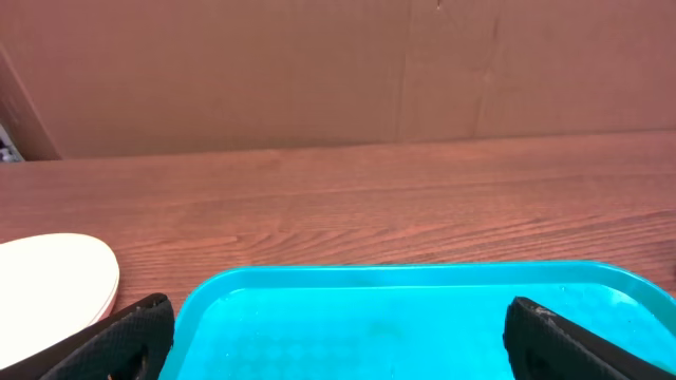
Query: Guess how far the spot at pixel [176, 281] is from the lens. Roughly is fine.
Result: about 342mm
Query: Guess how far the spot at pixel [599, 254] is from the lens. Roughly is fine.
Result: about 361mm
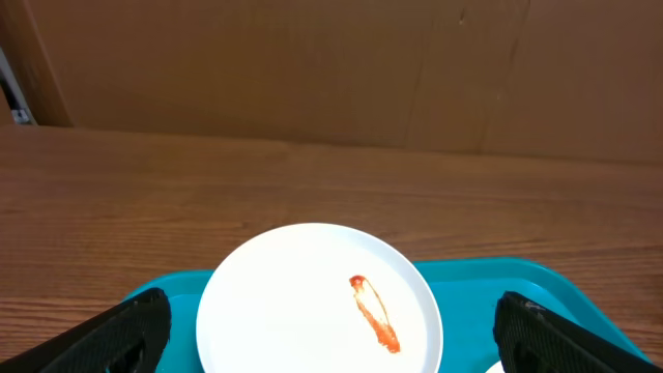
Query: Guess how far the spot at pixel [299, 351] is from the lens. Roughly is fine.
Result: about 258mm
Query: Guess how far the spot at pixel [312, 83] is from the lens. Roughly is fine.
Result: about 574mm
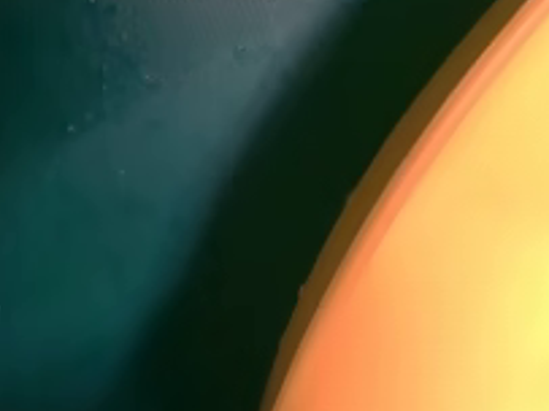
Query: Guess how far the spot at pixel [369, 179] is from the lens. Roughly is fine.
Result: about 93mm
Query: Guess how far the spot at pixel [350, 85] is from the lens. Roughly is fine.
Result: about 89mm
